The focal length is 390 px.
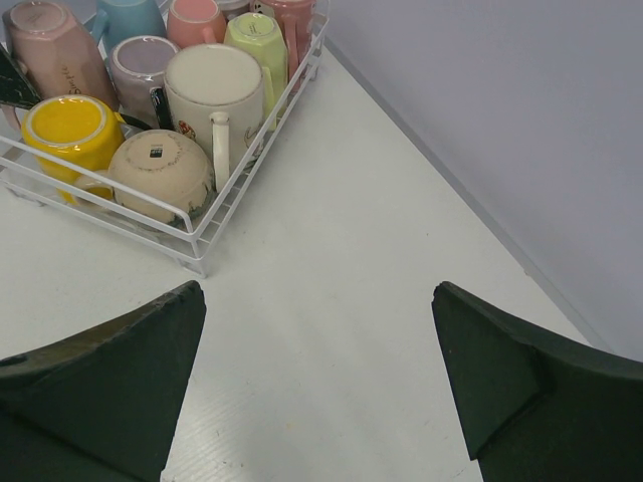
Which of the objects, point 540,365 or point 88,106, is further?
point 88,106

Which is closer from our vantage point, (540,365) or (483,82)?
(540,365)

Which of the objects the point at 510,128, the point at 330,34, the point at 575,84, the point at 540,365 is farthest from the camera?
the point at 330,34

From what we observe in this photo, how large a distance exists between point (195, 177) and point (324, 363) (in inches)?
9.38

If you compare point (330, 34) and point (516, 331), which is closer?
point (516, 331)

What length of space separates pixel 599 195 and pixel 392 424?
34.5cm

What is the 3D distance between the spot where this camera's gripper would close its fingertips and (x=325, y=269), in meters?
0.337

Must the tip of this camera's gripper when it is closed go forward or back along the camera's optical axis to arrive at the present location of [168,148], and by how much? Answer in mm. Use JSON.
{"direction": "forward", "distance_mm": 224}

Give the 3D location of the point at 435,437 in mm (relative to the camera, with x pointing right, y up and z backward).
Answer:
(119, -205, -411)

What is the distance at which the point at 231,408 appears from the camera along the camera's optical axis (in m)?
0.395

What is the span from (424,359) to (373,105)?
41.4 cm

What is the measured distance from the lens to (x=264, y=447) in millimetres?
382

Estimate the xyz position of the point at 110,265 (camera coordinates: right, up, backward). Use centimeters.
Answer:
(-24.5, -2.5, -44.6)

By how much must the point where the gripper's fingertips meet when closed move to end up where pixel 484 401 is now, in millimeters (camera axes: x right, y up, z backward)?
(45, -24, 46)

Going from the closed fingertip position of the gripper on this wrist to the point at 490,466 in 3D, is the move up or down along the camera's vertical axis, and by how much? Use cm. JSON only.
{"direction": "down", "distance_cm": 4.0}

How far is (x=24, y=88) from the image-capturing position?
0.382m

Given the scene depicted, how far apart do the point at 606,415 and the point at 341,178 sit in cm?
51.7

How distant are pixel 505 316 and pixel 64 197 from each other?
0.459 m

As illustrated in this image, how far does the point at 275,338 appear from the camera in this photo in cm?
43.6

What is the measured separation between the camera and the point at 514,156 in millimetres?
510

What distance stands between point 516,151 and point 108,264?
0.522 meters

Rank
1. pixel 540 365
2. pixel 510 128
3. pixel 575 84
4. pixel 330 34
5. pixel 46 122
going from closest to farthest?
pixel 540 365 < pixel 46 122 < pixel 575 84 < pixel 510 128 < pixel 330 34

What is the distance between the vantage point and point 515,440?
8.7 centimetres

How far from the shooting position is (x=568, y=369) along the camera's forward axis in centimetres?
7.0

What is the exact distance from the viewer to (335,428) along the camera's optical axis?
400mm

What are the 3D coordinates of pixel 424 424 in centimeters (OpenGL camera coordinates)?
(10.8, -19.3, -41.6)

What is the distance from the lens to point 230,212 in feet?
1.493
